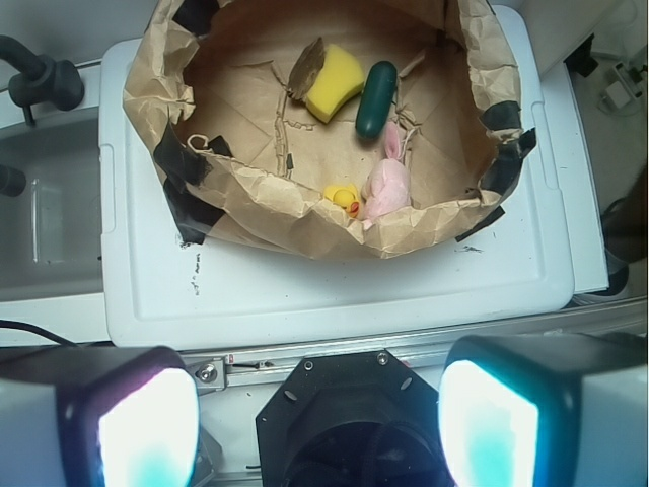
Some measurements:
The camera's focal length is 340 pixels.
How far back from the lens is the surface at x=250, y=18? Give it in centimetres. Digits only.
29.3
Tell me the distance from the viewpoint to the surface at x=470, y=319. Give it in centimetres. Digits only.
28.3
The surface at x=250, y=18 to the surface at x=119, y=27, how far? Give it in centimetres. Digits only.
12.3
